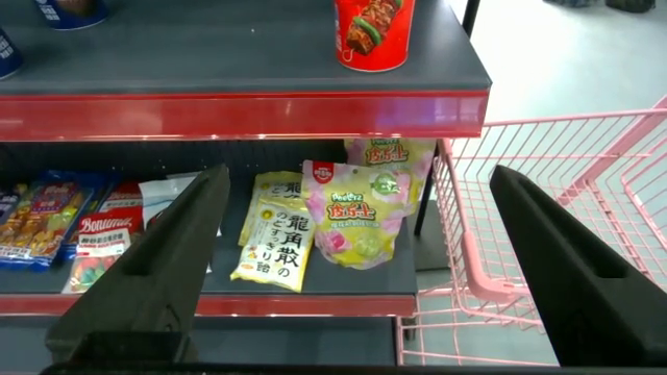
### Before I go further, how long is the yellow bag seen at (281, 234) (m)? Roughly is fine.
0.18m

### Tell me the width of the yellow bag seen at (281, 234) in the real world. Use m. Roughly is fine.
0.12m

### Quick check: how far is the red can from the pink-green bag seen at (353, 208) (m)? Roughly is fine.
0.33m

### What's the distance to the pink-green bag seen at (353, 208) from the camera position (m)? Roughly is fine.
0.56m

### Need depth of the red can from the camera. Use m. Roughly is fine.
0.27m

